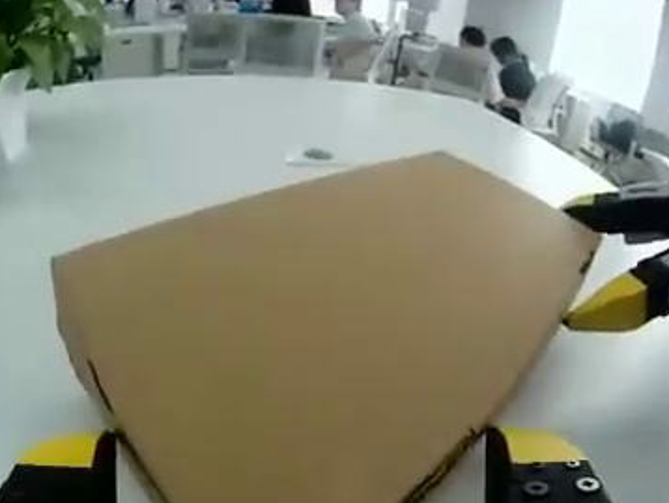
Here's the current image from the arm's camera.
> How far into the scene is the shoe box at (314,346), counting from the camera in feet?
approximately 0.4 feet
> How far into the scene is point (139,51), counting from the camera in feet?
approximately 8.1 feet
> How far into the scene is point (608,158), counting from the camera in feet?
approximately 11.6 feet
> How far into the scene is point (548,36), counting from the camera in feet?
approximately 14.2 feet
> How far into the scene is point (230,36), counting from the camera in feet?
approximately 8.7 feet
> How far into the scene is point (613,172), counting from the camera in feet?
approximately 11.3 feet
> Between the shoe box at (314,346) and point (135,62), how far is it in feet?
approximately 10.5 feet
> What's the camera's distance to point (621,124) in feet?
approximately 10.9 feet
